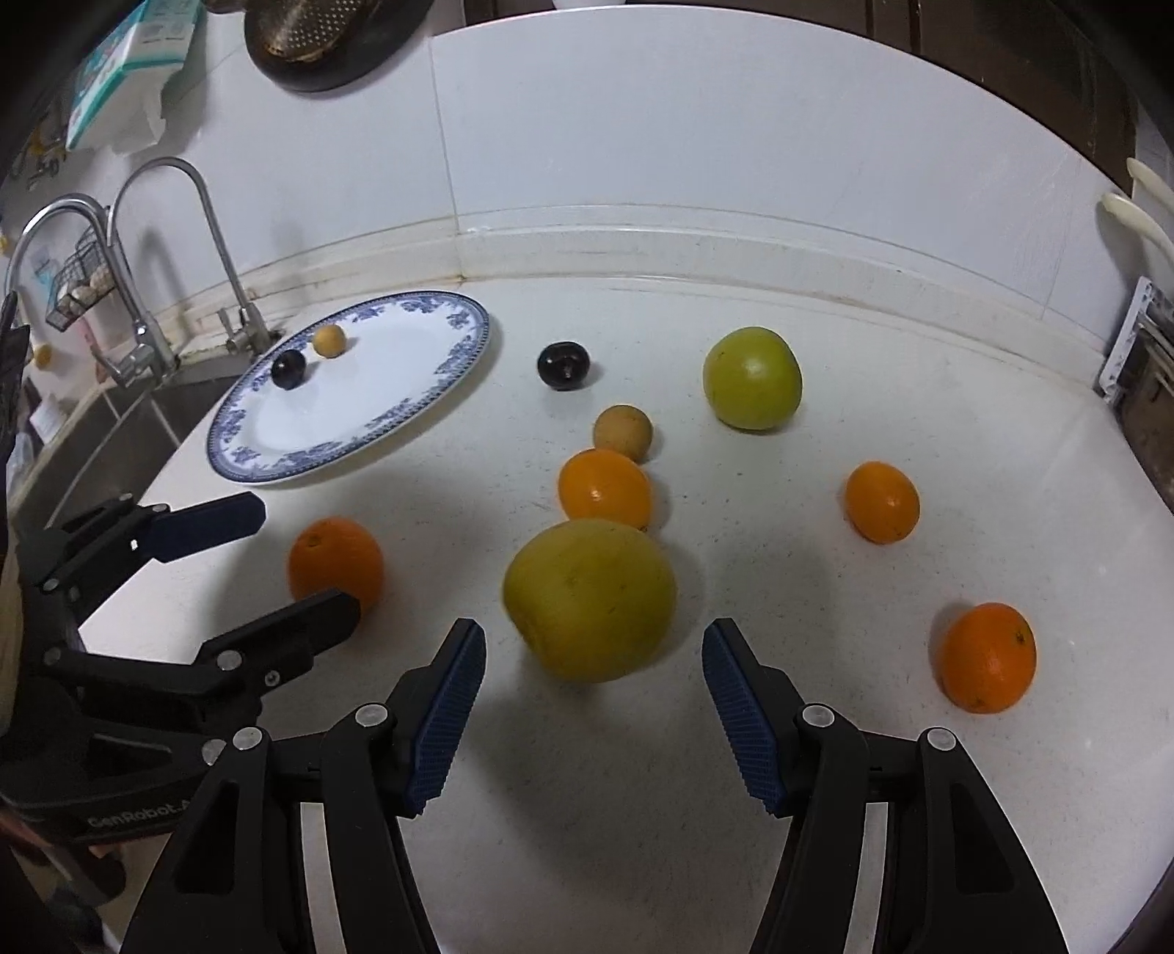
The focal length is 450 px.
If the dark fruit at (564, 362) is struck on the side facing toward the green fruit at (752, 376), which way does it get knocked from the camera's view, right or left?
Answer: left
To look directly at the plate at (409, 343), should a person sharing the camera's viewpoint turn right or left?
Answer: left
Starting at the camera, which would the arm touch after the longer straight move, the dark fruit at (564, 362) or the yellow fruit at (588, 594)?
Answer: the dark fruit
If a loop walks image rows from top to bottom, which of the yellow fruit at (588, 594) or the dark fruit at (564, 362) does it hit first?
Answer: the dark fruit
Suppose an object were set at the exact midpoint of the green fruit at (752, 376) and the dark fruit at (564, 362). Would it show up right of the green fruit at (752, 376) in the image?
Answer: no
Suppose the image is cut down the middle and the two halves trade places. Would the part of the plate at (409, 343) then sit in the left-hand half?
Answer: no
